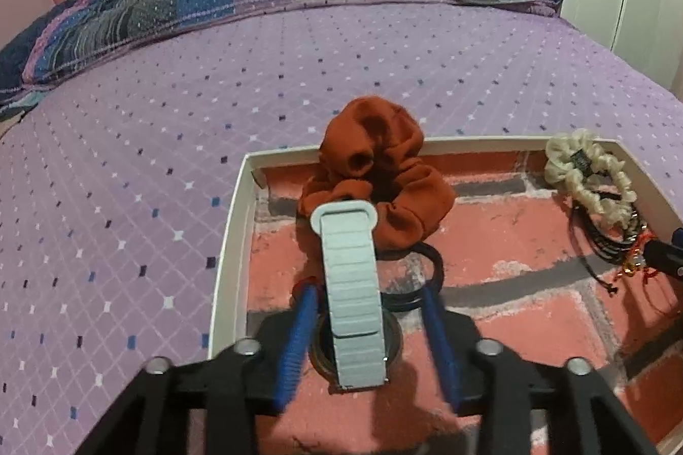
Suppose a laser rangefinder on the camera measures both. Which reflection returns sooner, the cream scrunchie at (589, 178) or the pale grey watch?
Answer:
the pale grey watch
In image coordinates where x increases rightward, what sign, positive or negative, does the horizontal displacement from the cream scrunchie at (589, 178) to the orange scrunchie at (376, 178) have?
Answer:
negative
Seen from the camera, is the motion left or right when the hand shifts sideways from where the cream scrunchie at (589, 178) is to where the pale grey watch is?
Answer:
left
